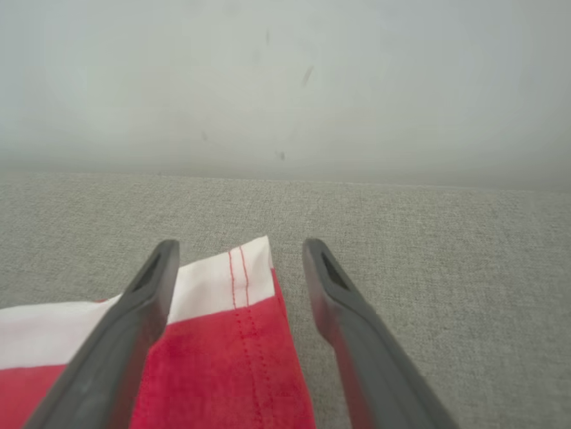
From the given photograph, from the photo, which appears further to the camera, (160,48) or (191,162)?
(191,162)

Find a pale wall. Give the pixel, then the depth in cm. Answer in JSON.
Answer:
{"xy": [253, 66], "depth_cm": 24.8}

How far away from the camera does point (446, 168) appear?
313 mm

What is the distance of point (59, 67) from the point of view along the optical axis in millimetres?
252

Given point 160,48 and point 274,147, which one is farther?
point 274,147

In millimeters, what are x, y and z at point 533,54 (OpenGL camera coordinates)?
(172, 111, -231)

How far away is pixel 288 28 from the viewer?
0.23 metres

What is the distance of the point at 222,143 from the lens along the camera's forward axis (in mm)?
306

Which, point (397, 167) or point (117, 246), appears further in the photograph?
point (397, 167)

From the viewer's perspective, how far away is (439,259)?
0.530ft

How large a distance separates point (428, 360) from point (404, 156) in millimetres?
215

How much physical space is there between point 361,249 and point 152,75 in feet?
0.73

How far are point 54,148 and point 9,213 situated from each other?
0.18 meters

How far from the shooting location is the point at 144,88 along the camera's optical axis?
265mm

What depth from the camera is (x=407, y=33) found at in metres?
0.23

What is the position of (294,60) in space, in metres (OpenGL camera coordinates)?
(0.007, 0.117, -0.243)

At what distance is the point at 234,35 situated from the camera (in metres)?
0.23

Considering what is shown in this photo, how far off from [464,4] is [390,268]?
0.18 meters
